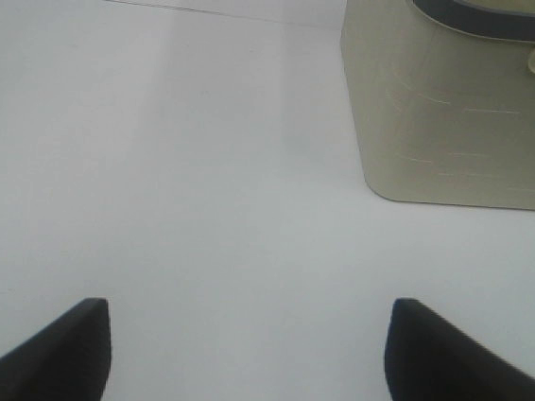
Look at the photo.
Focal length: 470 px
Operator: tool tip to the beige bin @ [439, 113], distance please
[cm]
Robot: The gap is 29.4 cm.
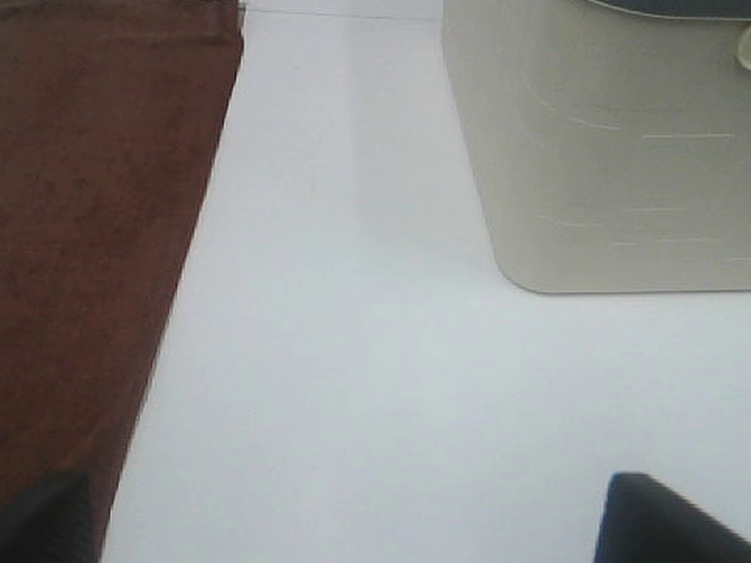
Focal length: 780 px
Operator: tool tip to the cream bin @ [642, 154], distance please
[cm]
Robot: The gap is 30.1 cm.
